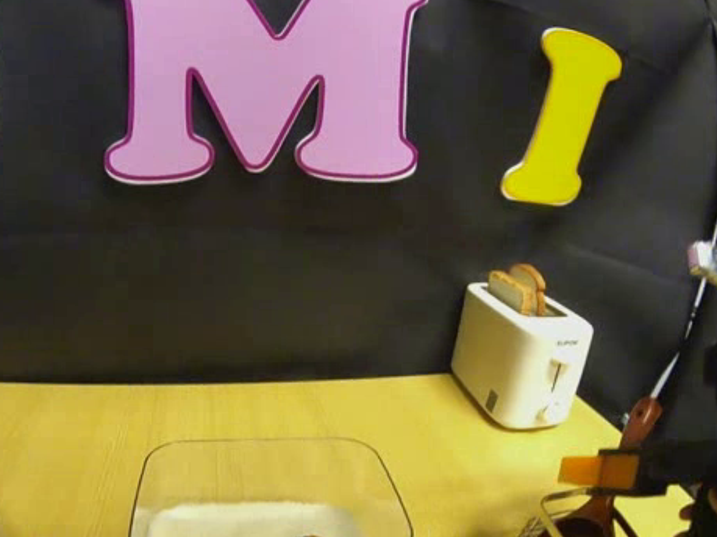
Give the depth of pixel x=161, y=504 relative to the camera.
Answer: Roughly 36.6 centimetres from the viewpoint.
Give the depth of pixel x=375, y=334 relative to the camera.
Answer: Roughly 68.1 centimetres from the viewpoint.
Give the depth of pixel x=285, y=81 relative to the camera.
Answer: Roughly 49.7 centimetres from the viewpoint.
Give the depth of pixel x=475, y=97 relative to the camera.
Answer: Roughly 57.4 centimetres from the viewpoint.
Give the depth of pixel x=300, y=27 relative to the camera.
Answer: Roughly 47.4 centimetres from the viewpoint.
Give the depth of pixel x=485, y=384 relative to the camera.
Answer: Roughly 66.1 centimetres from the viewpoint.
